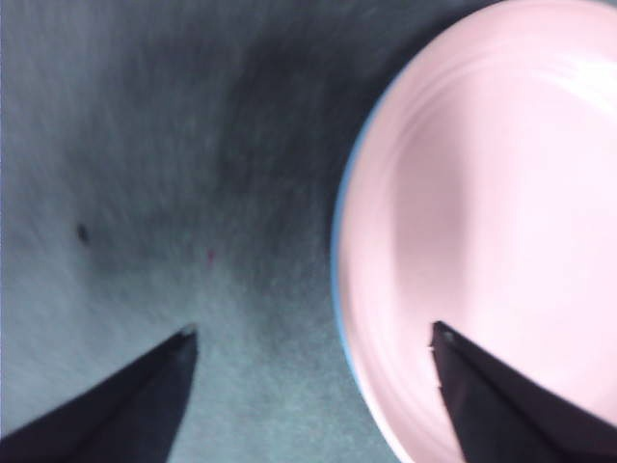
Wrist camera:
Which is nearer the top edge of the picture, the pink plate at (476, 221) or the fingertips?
the pink plate at (476, 221)
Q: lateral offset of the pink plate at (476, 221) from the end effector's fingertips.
right 6.8 cm
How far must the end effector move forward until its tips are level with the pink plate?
7.3 cm
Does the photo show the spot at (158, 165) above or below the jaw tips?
above
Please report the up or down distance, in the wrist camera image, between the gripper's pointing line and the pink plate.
up 0.9 cm
